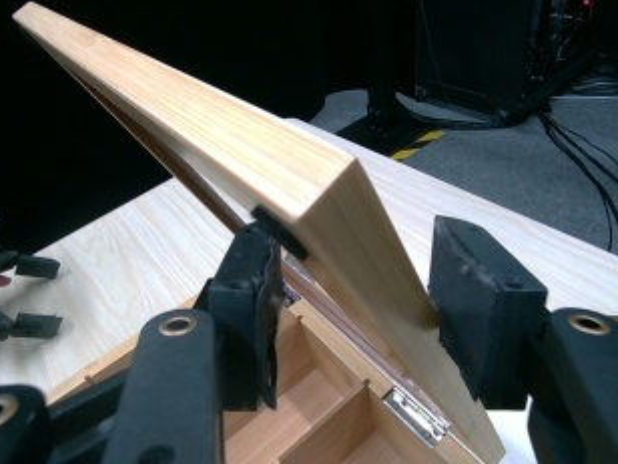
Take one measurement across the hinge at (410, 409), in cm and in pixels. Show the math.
Actual size ≈ 3.8 cm
Edges: (389, 390), (441, 437)
Size in pixels = √((441 - 389)² + (437 - 390)²) = 70 px
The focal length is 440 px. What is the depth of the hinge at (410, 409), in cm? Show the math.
Distance = focal length · actual size / size in pixels = 440 · 3.8 / 70 = 23.9 cm
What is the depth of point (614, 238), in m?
1.18
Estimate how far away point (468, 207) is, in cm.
47.9
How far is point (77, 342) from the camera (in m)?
0.43
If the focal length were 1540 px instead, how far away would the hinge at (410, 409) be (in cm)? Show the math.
Distance = focal length · actual size / size in pixels = 1540 · 3.8 / 70 = 83.6 cm
